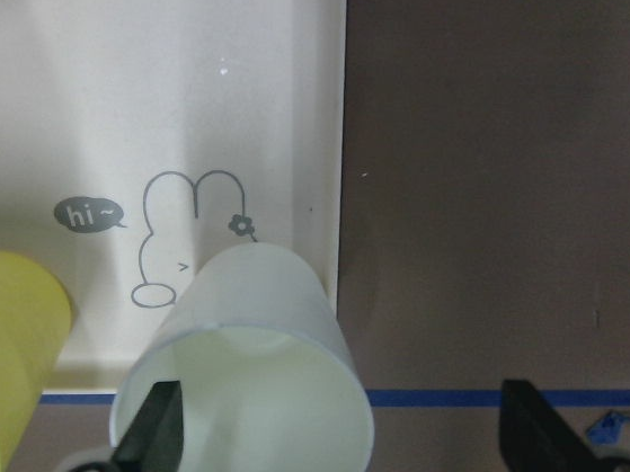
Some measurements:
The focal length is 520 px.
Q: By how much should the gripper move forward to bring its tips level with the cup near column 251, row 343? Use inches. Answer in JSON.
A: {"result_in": 3.0}
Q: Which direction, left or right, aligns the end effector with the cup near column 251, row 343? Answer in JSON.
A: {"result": "left"}
